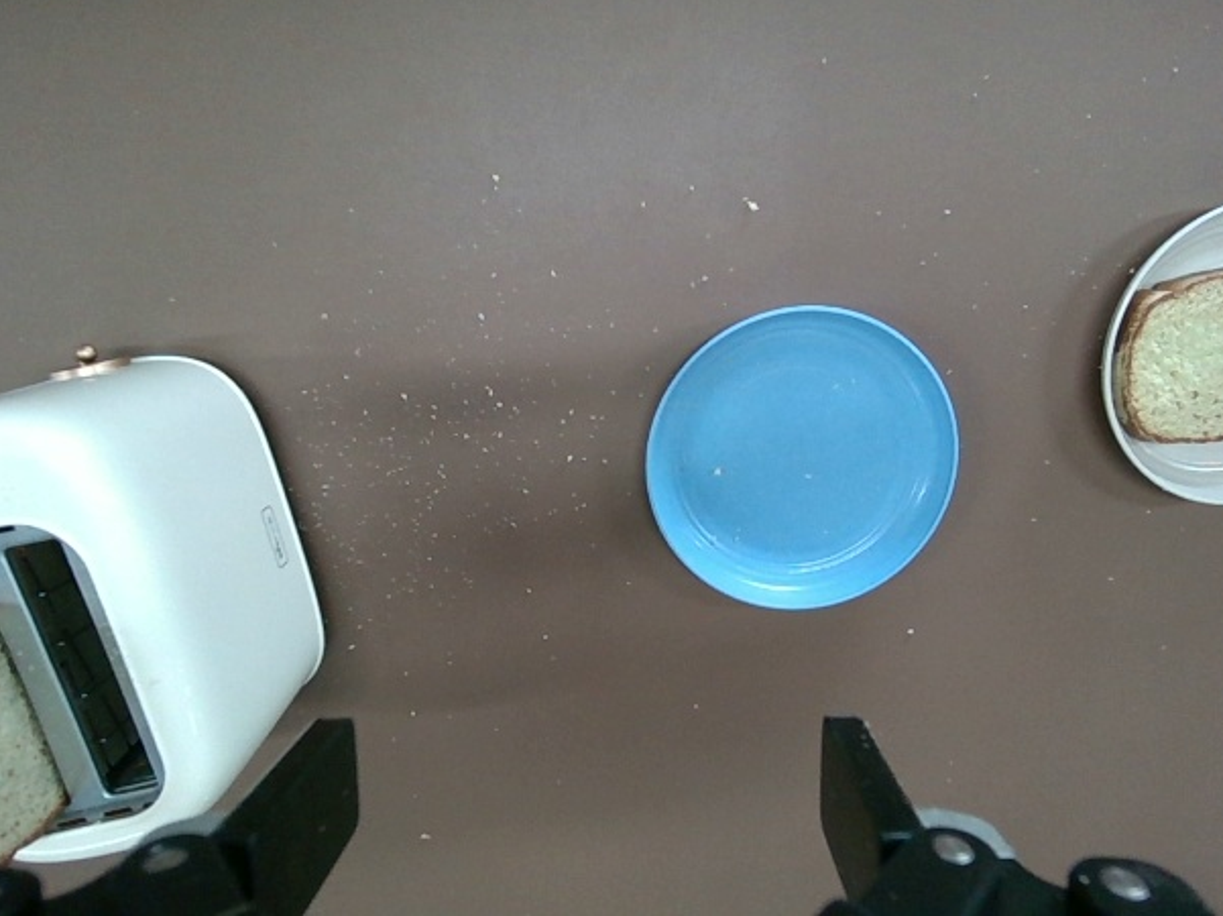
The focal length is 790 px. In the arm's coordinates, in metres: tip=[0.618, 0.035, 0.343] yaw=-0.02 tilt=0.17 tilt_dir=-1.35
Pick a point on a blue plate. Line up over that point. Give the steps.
Blue plate: pixel (804, 448)
Where the gripper would land: (601, 395)
Error right in the picture ≈ 0.130 m
Error up in the picture ≈ -0.038 m
Picture right, in the arm's axes = (cos(yaw), sin(yaw)) = (cos(-0.02), sin(-0.02)) = (1.000, -0.020)
Picture up, in the arm's axes = (-sin(yaw), cos(yaw)) = (0.020, 1.000)
Move = error right * picture right + error up * picture up = 0.130 * (1.000, -0.020) + (-0.038) * (0.020, 1.000) = (0.129, -0.041) m
Target = tip + move = (0.618, 0.035) + (0.129, -0.041) = (0.747, -0.006) m
Distance to move = sqrt(0.129^2 + (-0.041)^2) = 0.135 m
Lined up already (within 0.02 m)? 0.135 >= 0.02, so no
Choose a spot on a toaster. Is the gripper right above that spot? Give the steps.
Toaster: pixel (153, 605)
Where the gripper would land: (601, 395)
Error right in the picture ≈ -0.204 m
Error up in the picture ≈ -0.056 m
Picture right, in the arm's axes = (cos(yaw), sin(yaw)) = (cos(-0.02), sin(-0.02)) = (1.000, -0.020)
Picture up, in the arm's axes = (-sin(yaw), cos(yaw)) = (0.020, 1.000)
Move = error right * picture right + error up * picture up = -0.204 * (1.000, -0.020) + (-0.056) * (0.020, 1.000) = (-0.205, -0.052) m
Target = tip + move = (0.618, 0.035) + (-0.205, -0.052) = (0.413, -0.017) m
Distance to move = sqrt((-0.205)^2 + (-0.052)^2) = 0.211 m
Lined up (within 0.02 m)? 0.211 >= 0.02, so no
